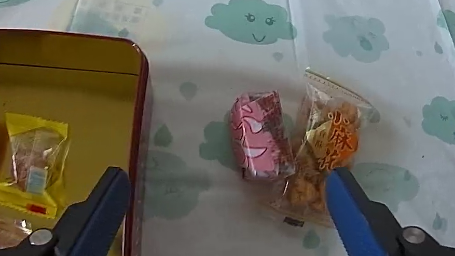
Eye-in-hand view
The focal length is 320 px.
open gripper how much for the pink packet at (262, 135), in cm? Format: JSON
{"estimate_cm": 3.0}
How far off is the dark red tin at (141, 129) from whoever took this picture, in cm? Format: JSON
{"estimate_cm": 15.4}
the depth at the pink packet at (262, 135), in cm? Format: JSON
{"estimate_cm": 17.2}
